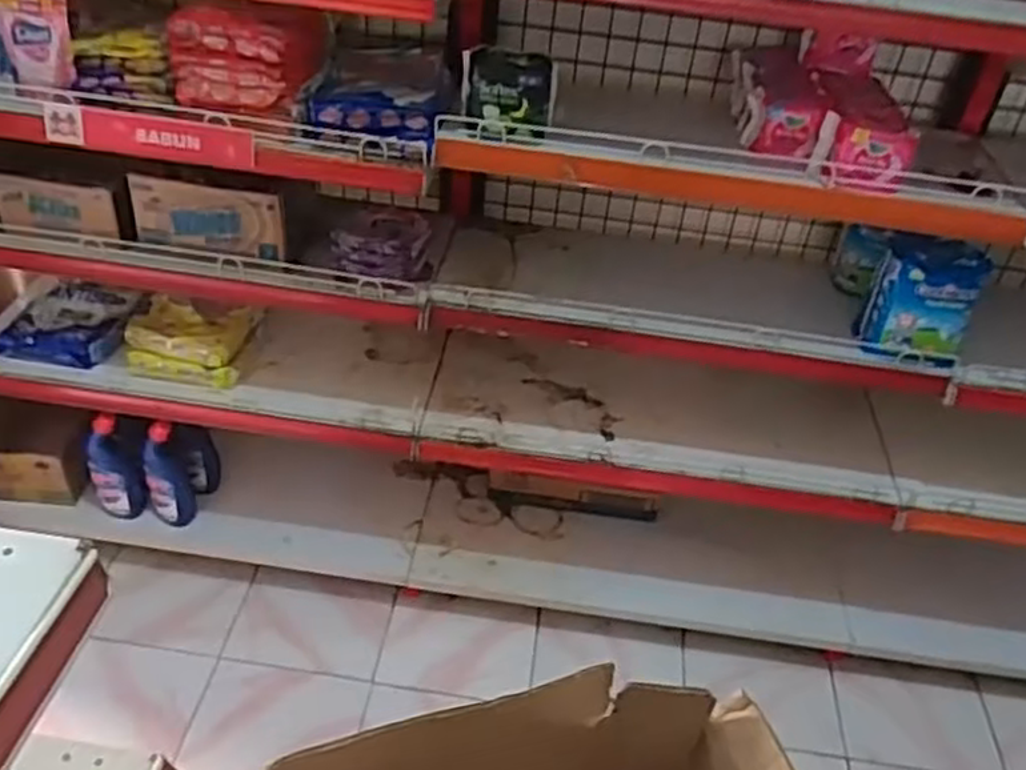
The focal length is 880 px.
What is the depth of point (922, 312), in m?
1.329
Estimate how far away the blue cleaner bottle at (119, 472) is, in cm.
169.9
